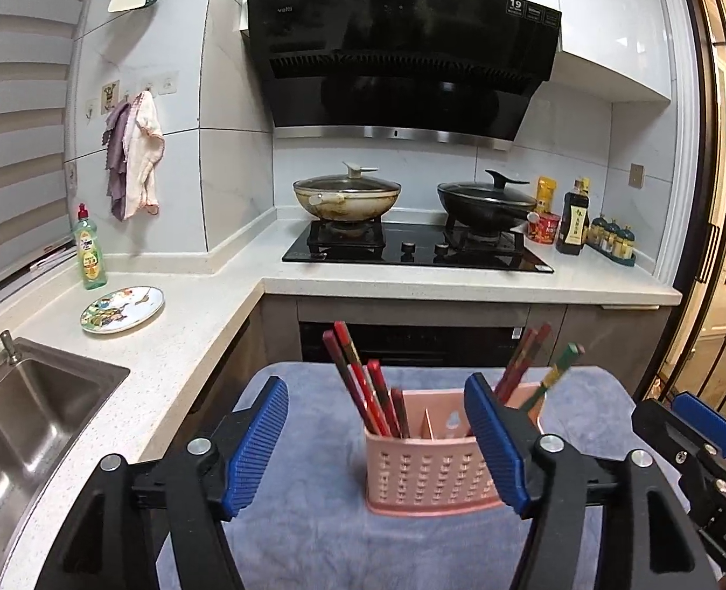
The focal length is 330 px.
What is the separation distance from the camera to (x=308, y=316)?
2.648 ft

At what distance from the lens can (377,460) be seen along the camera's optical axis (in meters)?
0.277

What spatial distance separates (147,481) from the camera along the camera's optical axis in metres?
0.066

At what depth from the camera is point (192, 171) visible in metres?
0.658

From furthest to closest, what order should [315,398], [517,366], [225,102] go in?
[225,102] → [315,398] → [517,366]

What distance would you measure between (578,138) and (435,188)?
697mm

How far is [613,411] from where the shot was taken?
0.420m

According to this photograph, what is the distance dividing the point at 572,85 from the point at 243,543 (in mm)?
1624

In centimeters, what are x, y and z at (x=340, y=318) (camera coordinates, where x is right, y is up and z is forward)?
(-5.6, -5.6, 80.7)

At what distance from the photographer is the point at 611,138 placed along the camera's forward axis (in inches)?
41.31

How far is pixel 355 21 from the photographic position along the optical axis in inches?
26.35

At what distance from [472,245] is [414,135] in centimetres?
46.3

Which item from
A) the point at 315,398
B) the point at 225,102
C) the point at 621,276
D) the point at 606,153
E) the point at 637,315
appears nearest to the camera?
the point at 315,398

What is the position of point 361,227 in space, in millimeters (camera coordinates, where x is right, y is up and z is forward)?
(-5, 210, 1012)

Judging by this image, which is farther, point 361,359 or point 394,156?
point 394,156

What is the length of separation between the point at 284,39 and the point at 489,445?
1018 millimetres

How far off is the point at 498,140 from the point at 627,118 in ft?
2.121

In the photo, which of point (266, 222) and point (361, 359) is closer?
point (361, 359)

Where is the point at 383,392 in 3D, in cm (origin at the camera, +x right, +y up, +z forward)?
(1.4, -6.9, 22.7)

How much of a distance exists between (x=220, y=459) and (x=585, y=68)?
1.258 meters

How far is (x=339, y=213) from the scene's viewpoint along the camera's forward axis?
34.27 inches

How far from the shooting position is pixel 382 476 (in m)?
0.288

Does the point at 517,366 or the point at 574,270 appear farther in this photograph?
the point at 574,270
